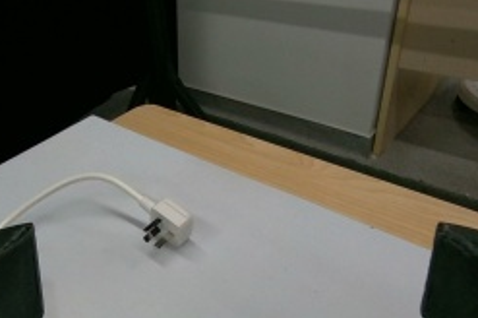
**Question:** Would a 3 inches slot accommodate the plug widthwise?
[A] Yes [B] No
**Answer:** [A] Yes

